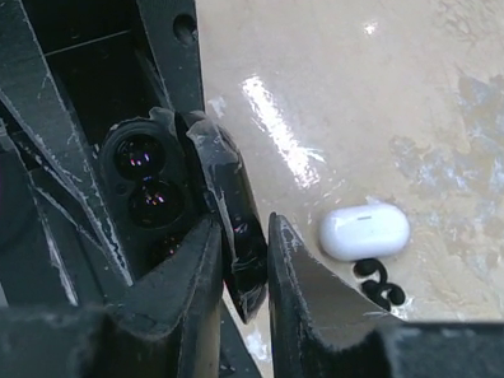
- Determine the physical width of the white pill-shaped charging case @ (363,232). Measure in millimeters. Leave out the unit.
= 38
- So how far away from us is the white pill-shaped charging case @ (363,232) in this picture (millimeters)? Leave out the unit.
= 369
